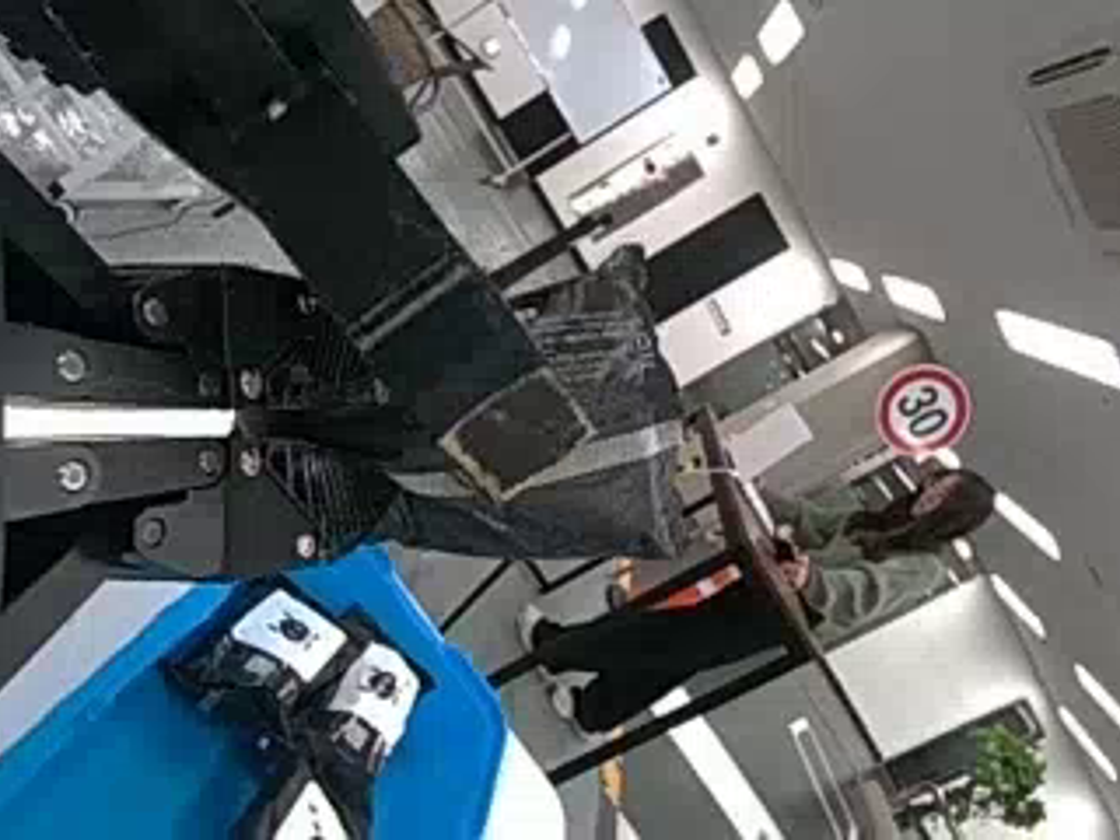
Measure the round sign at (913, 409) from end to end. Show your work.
Actual span ≈ 42.6 cm
Endpoints: (880, 409), (971, 409)
Span in pixels = 971 − 880 = 91 px
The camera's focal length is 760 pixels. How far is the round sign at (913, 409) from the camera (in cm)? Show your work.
Distance = focal length × actual span ÷ span in pixels = 760 × 42.6 ÷ 91 = 355.8 cm
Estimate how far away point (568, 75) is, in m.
6.145
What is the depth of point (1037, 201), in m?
3.431
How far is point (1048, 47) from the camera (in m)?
2.773
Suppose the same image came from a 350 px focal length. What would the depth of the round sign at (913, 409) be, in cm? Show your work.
Distance = focal length × actual span ÷ span in pixels = 350 × 42.6 ÷ 91 = 163.8 cm
